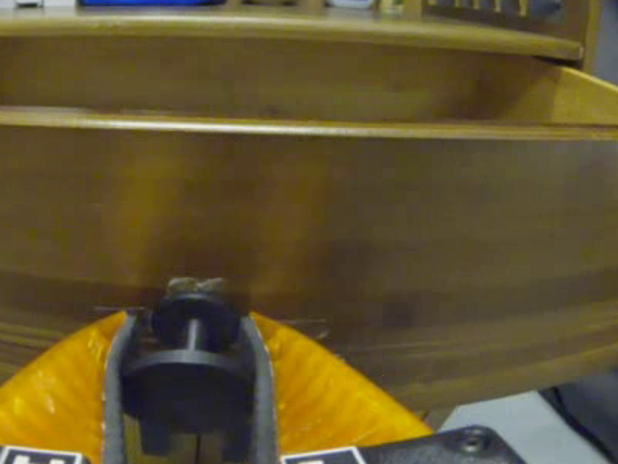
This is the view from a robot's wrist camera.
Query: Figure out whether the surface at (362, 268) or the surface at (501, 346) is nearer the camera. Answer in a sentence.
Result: Of the surface at (501, 346) and the surface at (362, 268), the lower depth value goes to the surface at (362, 268).
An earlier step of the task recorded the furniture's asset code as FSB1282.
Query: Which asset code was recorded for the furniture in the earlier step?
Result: FSB1282
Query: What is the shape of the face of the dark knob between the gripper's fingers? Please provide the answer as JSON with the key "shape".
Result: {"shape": "round"}
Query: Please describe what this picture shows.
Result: The picture shows a gripper with two fingers positioned around a dark knob on the front of a brown wooden drawer, which has been pulled open.
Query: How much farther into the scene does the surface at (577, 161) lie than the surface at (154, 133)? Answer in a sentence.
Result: The range offset of the surface at (577, 161) beyond the surface at (154, 133) is 27 millimeters.
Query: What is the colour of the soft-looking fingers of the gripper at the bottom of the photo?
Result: Orange
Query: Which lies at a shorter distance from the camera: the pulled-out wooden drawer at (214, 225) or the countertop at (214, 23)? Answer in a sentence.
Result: In the depth comparison of the pulled-out wooden drawer at (214, 225) and the countertop at (214, 23), the closer one is the pulled-out wooden drawer.
